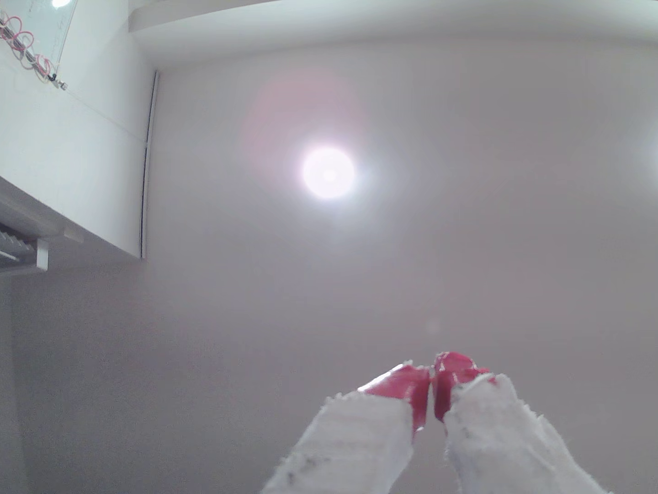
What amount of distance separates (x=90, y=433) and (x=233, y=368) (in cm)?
33.3

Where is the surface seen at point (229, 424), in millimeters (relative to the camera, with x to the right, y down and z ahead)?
(-162, 277, 836)

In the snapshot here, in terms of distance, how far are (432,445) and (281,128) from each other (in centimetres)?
55.0

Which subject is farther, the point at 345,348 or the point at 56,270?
the point at 56,270

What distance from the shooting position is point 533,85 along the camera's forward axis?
32.81 inches

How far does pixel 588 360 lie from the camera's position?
2.434 ft

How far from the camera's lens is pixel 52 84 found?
1.982 ft

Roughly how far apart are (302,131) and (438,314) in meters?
0.36

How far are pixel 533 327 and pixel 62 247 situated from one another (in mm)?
724

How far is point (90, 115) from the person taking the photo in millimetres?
716

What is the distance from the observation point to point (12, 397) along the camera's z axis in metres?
0.94

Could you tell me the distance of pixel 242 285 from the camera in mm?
871

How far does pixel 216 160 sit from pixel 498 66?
49.1 cm

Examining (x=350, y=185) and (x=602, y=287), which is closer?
(x=602, y=287)

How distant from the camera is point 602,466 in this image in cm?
70.6

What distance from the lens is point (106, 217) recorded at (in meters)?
0.77

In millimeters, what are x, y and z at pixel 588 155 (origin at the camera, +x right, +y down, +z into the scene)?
(401, -146, 795)

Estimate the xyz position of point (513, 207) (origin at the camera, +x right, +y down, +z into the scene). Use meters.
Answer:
(0.272, -0.059, 0.806)

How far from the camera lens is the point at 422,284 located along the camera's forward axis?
0.81m

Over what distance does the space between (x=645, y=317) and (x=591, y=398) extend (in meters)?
0.15
